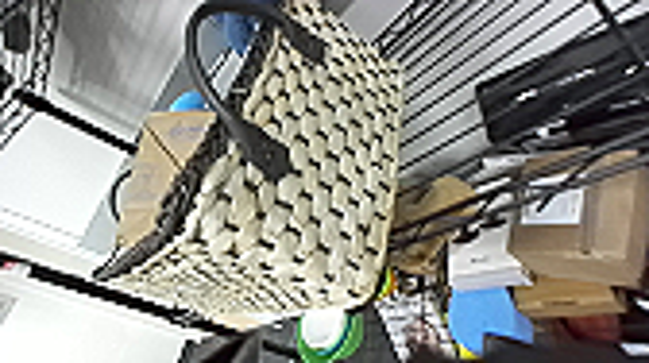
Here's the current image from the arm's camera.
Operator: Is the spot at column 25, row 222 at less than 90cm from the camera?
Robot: nope
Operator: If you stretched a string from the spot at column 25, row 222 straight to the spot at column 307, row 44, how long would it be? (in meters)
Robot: approx. 1.610m
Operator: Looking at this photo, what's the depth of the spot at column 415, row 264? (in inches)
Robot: approx. 24.8in
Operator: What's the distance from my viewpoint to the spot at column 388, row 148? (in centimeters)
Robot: approx. 34.4cm
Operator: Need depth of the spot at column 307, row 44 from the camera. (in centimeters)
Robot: approx. 29.9cm
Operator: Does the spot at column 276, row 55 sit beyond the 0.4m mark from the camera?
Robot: nope
